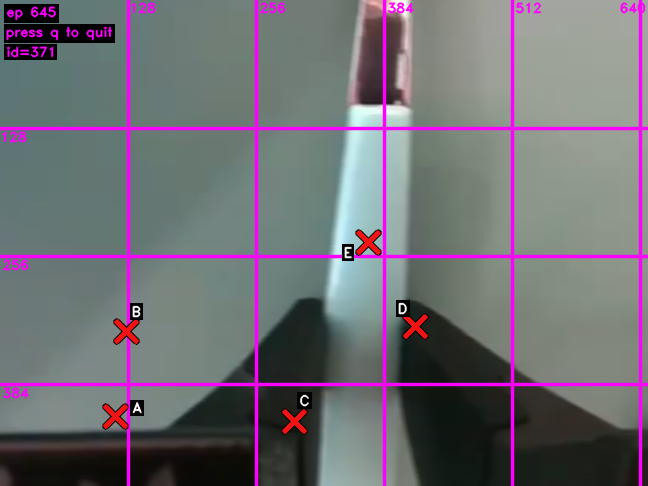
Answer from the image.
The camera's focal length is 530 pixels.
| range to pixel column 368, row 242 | 95 mm |
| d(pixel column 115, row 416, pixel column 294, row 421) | 75 mm |
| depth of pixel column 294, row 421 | 61 mm |
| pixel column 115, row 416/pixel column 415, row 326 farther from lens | Pixel column 115, row 416 |
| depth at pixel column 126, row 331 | 111 mm |
